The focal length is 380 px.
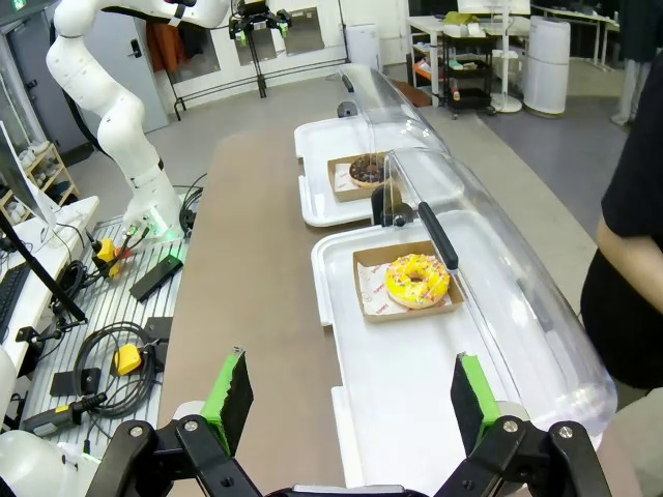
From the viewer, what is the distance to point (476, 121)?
2746mm

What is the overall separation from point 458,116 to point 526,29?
1.083 m

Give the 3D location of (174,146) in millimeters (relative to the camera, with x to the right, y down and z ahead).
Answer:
(-1491, -1048, 3230)

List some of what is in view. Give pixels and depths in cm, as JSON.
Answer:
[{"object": "table", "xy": [243, 269], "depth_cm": 65.4}, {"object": "yellow-iced donut", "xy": [419, 280], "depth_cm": 53.8}, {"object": "chocolate donut", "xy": [367, 169], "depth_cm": 76.6}]

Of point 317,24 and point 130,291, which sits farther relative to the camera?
point 317,24

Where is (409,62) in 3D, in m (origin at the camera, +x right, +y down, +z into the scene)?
(0.788, -1.997, 3.444)

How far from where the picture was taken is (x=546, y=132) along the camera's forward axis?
2.530m

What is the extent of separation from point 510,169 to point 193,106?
3.521 meters

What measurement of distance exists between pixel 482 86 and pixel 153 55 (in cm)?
334.3

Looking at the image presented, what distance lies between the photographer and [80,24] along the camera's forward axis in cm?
56.8

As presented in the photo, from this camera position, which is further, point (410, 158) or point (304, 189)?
point (304, 189)

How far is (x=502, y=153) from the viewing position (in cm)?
236.0

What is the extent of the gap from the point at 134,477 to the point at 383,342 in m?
0.435

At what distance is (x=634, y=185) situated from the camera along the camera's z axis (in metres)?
0.339

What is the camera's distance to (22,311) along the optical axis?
0.788 metres

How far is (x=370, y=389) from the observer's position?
449 mm

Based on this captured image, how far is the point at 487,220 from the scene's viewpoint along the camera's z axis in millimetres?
402

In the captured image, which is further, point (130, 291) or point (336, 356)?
point (130, 291)
